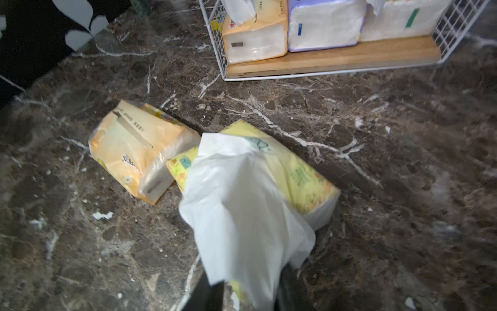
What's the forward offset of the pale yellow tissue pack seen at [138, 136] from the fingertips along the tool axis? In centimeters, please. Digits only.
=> 12.2
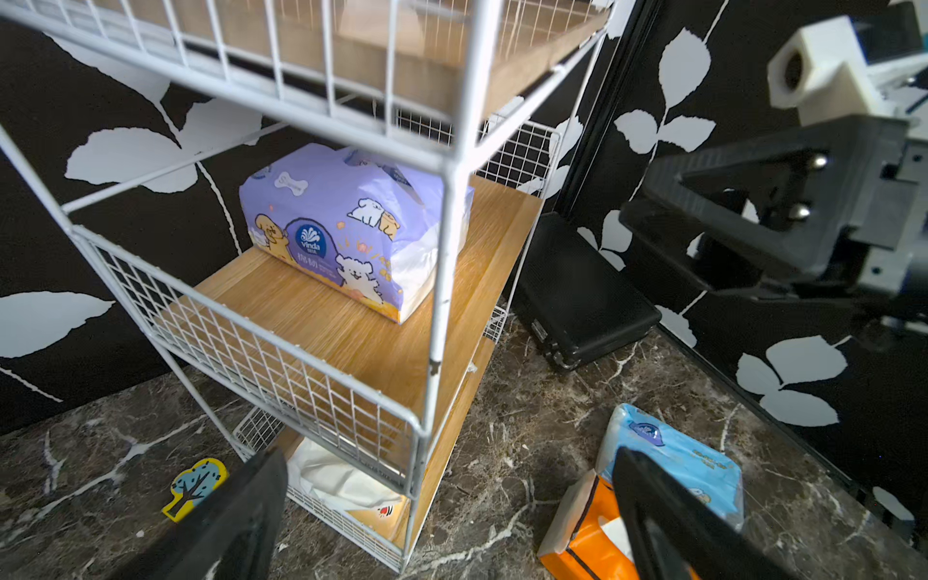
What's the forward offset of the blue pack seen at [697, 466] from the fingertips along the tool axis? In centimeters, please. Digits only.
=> 19.4
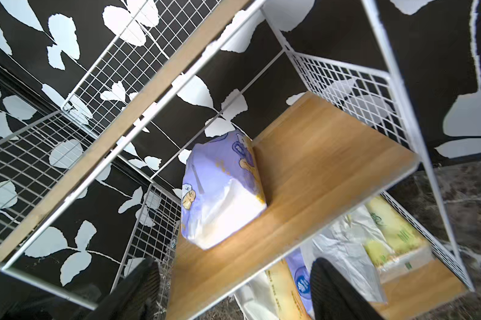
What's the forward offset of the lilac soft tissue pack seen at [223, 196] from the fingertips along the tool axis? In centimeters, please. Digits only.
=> 10.2
